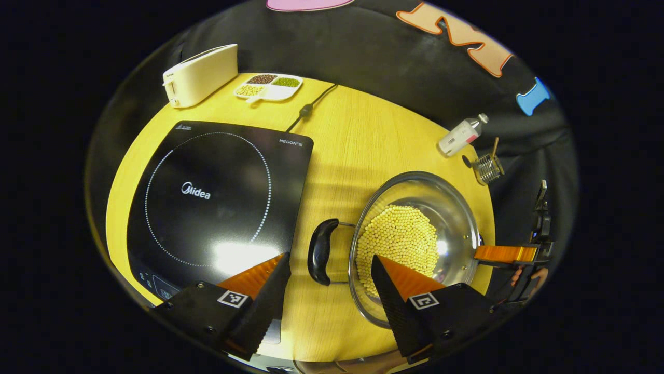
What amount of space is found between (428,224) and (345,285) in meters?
0.187

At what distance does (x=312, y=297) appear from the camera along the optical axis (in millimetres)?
171

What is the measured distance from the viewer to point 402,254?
9.01 inches

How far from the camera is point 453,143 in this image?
12.65 inches

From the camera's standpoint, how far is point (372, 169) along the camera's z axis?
0.953 ft

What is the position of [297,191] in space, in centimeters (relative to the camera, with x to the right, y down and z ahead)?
(-3.8, 0.1, 18.4)

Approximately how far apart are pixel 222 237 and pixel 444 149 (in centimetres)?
49.7

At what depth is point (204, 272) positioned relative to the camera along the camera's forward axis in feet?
0.375

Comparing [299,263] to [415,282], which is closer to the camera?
[415,282]

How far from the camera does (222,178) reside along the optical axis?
16.2 cm

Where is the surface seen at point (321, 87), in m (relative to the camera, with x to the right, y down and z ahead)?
(-0.026, -0.313, 0.366)

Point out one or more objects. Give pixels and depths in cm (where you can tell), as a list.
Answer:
- white toaster (199, 75)
- black induction cooktop (207, 202): 14.6 cm
- wire holder (487, 167)
- bottle (461, 136): 29.2 cm
- wooden table (358, 140): 31.3 cm
- steel pot (456, 228)

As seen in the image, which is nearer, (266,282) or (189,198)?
(266,282)

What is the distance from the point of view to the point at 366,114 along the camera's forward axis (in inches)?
14.18

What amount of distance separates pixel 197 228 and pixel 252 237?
0.067 metres

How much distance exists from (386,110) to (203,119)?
45.4 cm

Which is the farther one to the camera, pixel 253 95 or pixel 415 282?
pixel 253 95

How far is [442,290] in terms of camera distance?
0.065 metres
